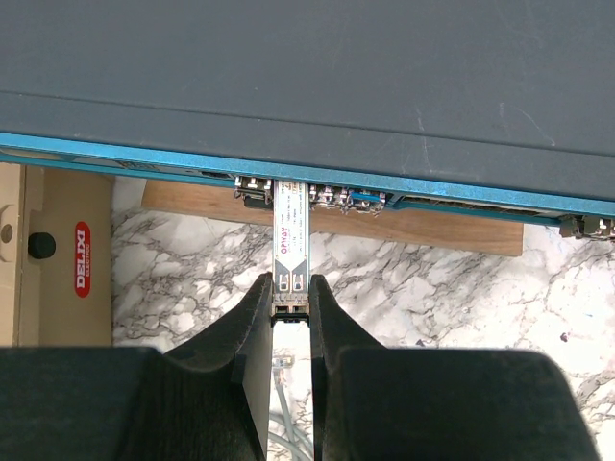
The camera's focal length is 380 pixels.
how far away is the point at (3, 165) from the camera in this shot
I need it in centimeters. 28 cm
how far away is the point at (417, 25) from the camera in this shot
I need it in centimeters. 14 cm
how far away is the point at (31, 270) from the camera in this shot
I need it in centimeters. 29 cm
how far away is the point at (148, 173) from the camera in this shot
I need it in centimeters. 17 cm
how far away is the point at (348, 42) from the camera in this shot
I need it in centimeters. 14 cm
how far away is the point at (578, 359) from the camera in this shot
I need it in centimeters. 40 cm
